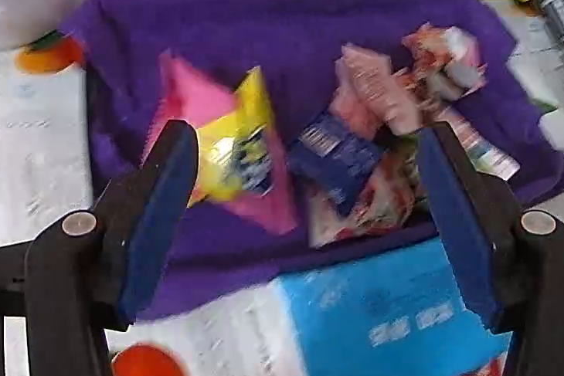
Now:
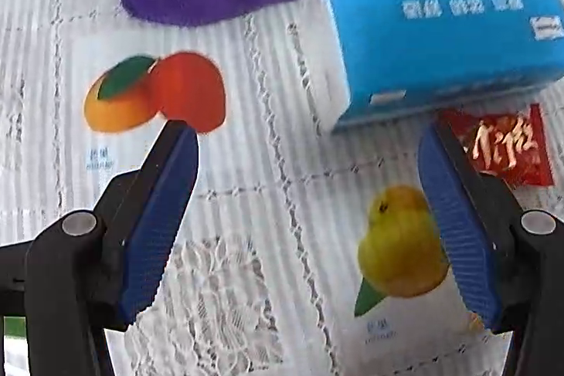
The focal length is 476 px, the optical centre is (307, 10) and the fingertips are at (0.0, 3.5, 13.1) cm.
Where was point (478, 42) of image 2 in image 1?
[445, 349]
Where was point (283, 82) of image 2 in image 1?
[246, 369]
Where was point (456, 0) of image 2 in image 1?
[424, 311]
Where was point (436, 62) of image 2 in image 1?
out of view
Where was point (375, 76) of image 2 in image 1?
out of view
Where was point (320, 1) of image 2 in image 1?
[282, 323]
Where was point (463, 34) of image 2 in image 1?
[430, 345]
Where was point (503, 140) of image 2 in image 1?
out of view
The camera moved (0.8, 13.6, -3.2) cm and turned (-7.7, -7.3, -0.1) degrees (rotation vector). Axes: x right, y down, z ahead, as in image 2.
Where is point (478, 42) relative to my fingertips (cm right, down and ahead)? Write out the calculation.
In image 1: (445, 349)
Lens distortion: too large to triangulate
Depth by eye ≈ 24.1 cm
Right of the camera ≈ 9.1 cm
Down from the camera ≈ 1.7 cm
Offset = (right, down, depth) - fingertips = (9.1, 1.7, 24.1) - (0.0, 3.5, 13.1) = (9.1, -1.8, 11.0) cm
Between the fingers? no
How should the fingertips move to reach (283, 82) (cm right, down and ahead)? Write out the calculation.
In image 1: (246, 369)
Lens distortion: too large to triangulate
Depth by eye ≈ 27.6 cm
Right of the camera = (x - centre x) * depth / focal length = (283 - 307) * 27.6 / 476 = -1.4 cm
Down from the camera = (y - centre y) * depth / focal length = (82 - 10) * 27.6 / 476 = 4.2 cm
Offset = (right, down, depth) - fingertips = (-1.4, 4.2, 27.6) - (0.0, 3.5, 13.1) = (-1.4, 0.7, 14.5) cm
Between the fingers? no
